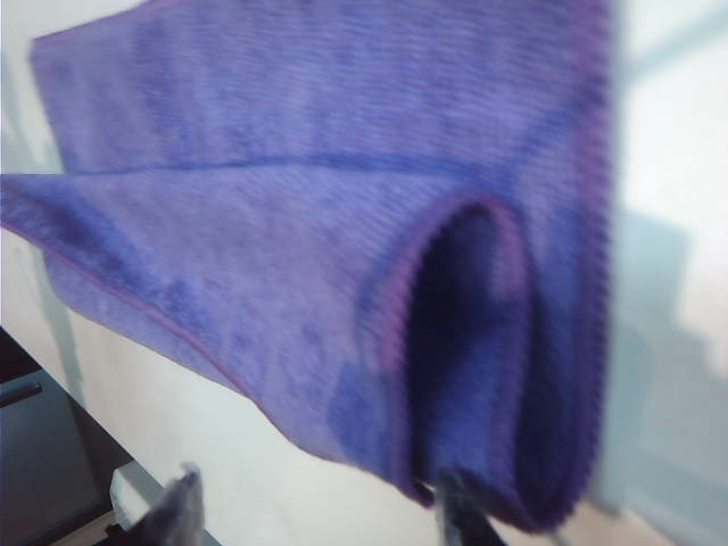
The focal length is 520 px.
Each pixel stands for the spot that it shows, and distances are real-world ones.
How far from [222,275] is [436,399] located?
9.2cm

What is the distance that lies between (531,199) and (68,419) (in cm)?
378.2

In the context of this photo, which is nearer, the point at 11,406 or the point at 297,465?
the point at 297,465

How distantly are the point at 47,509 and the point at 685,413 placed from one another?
13.089 feet

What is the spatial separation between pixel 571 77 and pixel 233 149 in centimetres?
10.9

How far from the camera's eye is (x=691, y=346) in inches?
3.57

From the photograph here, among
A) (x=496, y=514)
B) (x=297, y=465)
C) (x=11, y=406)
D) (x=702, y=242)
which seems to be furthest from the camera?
(x=11, y=406)

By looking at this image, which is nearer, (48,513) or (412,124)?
(412,124)

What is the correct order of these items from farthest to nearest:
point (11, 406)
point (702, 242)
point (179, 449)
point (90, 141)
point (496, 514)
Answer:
point (11, 406) → point (179, 449) → point (90, 141) → point (496, 514) → point (702, 242)

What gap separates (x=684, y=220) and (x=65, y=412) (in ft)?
12.400

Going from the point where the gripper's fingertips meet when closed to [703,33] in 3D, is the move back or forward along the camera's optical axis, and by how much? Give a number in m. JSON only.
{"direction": "back", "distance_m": 0.020}

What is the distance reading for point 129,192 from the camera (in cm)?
21.0

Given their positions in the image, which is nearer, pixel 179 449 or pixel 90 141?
pixel 90 141

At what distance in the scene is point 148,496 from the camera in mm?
448

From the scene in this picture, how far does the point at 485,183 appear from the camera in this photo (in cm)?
10.8

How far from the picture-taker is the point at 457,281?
0.115 meters

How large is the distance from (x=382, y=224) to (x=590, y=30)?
5.4cm

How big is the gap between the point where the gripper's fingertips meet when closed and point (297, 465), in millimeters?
122

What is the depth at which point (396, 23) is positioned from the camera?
11.3 centimetres

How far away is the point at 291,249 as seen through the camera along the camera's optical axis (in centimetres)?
14.2

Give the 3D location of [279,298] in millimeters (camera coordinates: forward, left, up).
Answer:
(154, 27, -8)

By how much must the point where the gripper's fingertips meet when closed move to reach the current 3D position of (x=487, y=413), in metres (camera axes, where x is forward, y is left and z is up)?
(0.017, -0.034, 0.006)

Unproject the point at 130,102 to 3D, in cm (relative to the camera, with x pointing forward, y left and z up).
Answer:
(20.5, 9.5, 6.7)

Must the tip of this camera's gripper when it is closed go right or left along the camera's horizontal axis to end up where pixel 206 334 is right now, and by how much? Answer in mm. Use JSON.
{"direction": "left", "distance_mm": 51}

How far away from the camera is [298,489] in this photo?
21.4 centimetres

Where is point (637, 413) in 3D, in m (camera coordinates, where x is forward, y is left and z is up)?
(0.101, -0.052, -0.028)

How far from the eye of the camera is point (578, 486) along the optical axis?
11.4 cm
